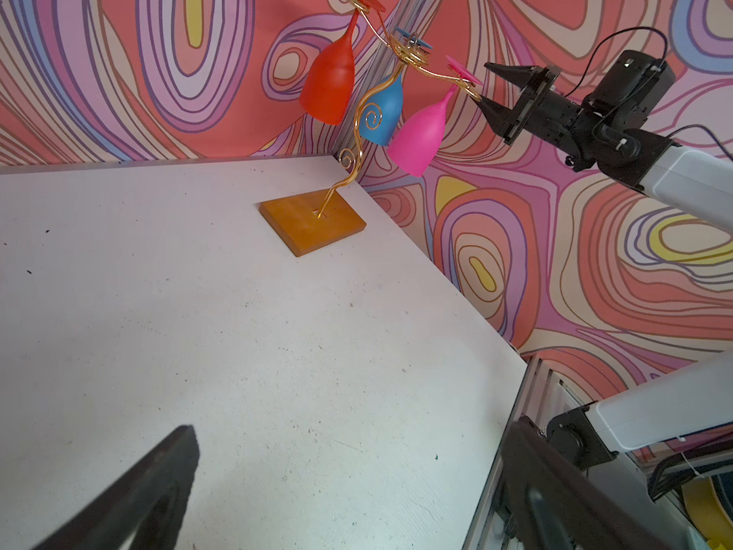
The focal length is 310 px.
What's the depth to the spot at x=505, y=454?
The camera is 98mm from the spot at x=505, y=454.
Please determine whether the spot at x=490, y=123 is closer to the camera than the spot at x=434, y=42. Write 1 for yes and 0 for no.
1
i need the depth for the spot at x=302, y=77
The spot at x=302, y=77 sits about 658mm away.
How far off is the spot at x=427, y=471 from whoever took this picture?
433mm or so.
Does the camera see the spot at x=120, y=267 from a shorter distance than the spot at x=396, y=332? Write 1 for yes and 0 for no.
1
